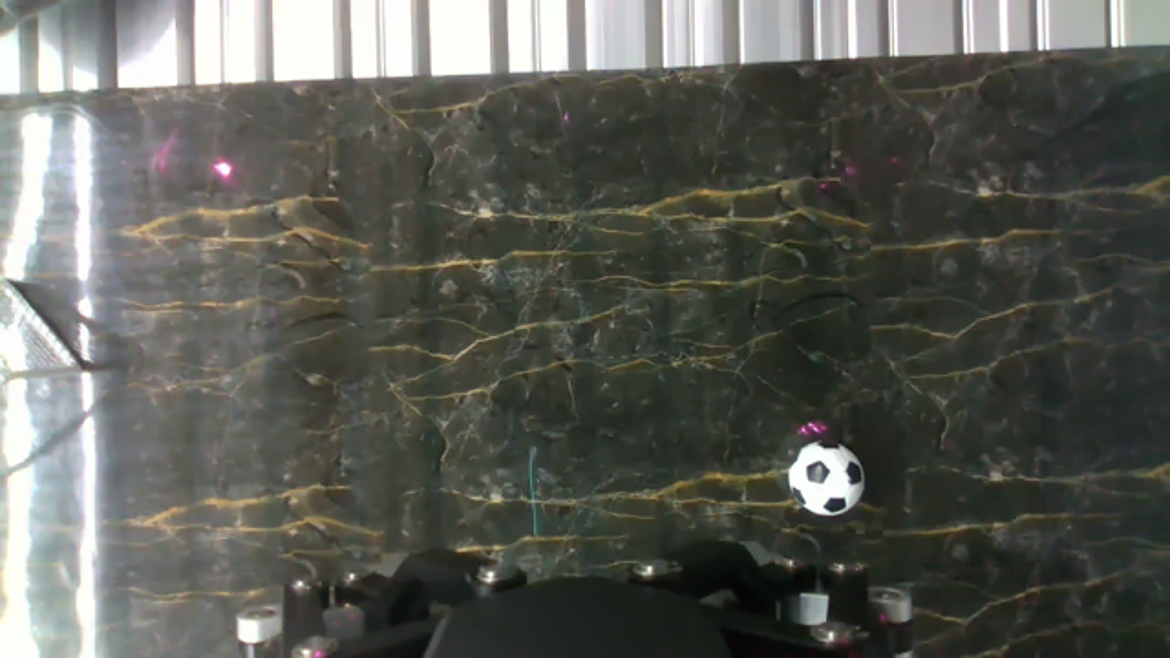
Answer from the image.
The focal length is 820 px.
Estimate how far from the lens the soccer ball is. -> 0.396 m
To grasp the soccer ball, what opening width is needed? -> 0.033 m
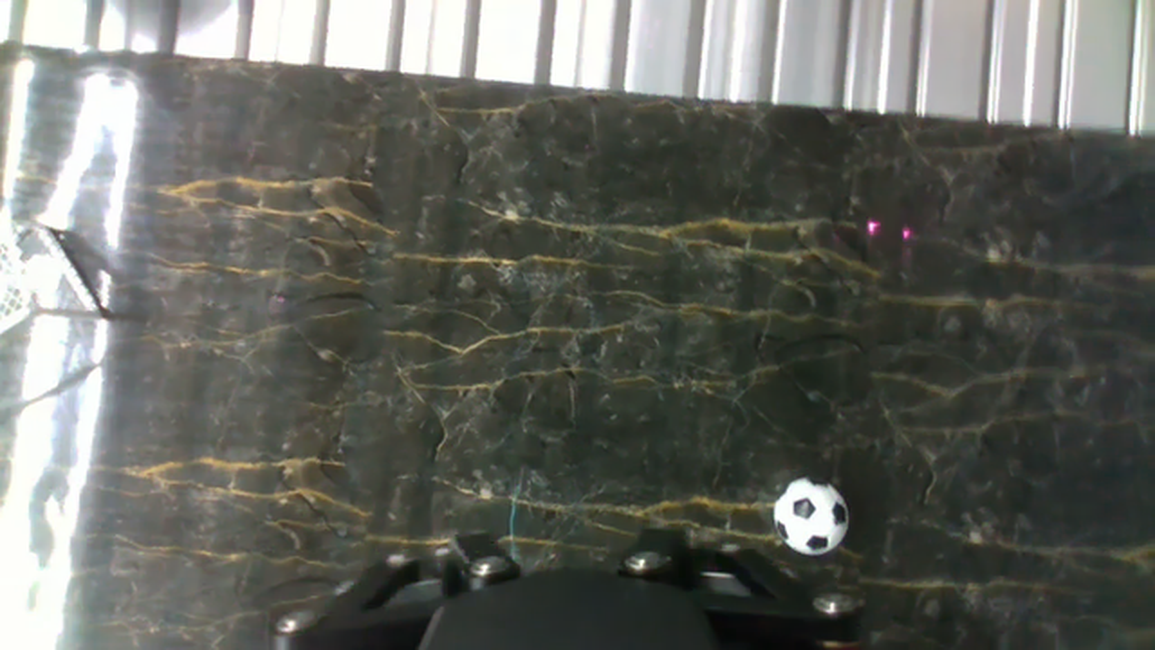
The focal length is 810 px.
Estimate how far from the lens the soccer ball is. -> 0.398 m
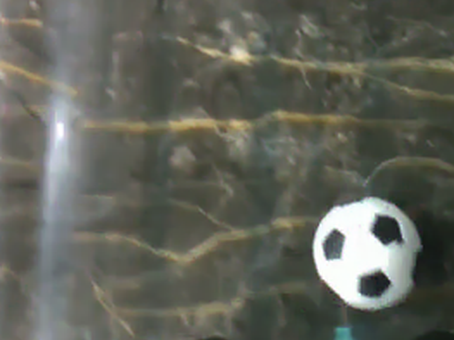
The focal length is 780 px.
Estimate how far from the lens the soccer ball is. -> 0.248 m
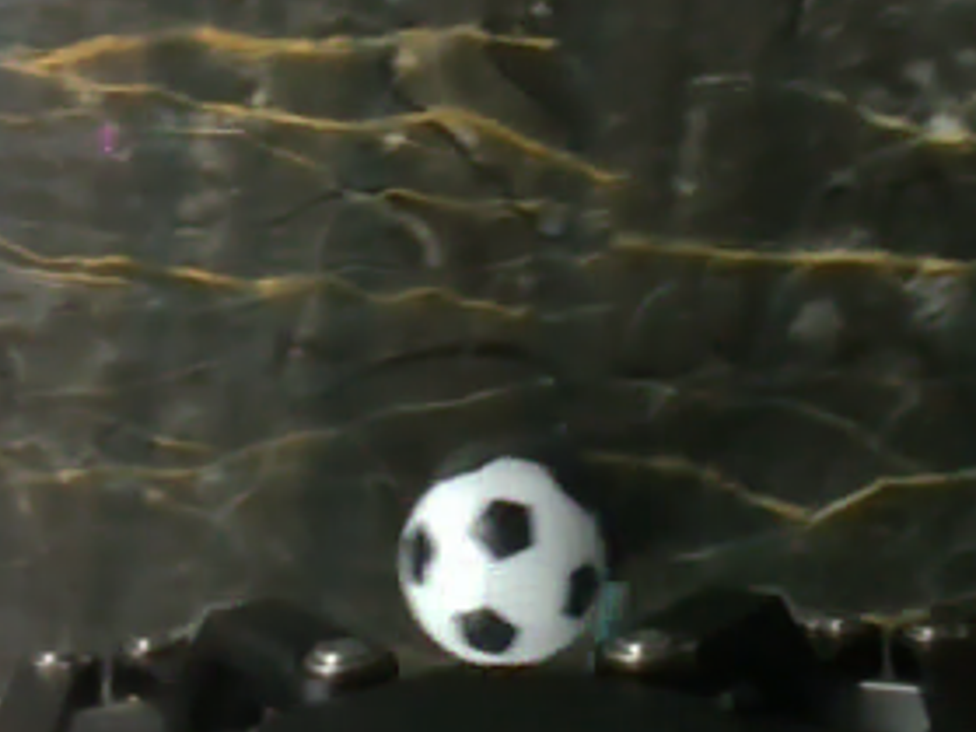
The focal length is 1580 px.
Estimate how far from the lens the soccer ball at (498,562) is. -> 0.266 m
